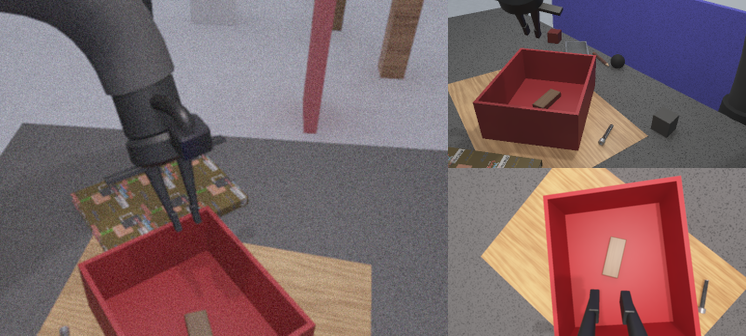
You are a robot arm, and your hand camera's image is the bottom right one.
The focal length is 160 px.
gap between jaw tips and the bin? Use a full sentence.
Answer: The distance separating the bin from the fingertips is 18.2 centimeters.
